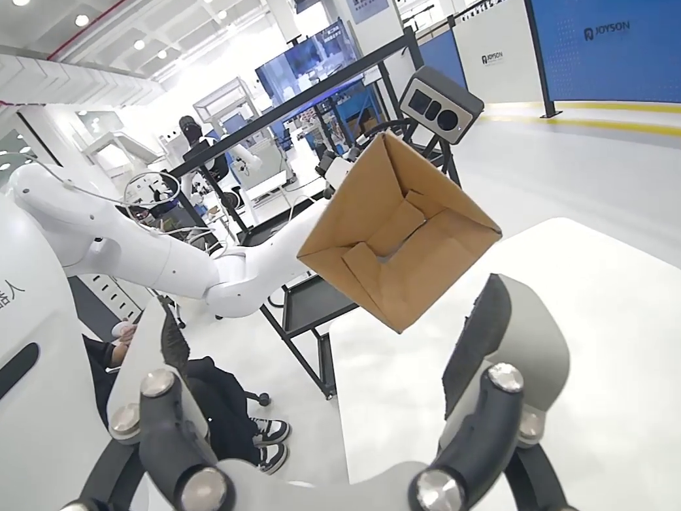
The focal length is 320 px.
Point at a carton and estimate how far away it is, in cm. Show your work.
Pixel: (393, 232)
Edge pixels: (351, 298), (446, 177)
Size in the image = sqrt((446 - 351)**2 + (298 - 177)**2) = 154 px
True size ~ 9.0 cm
Distance from the camera = focal length * true size / size in the image = 320 * 9.0 / 154 = 18.7 cm
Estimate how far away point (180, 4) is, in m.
4.508
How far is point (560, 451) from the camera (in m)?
0.359
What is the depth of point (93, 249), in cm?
42.4
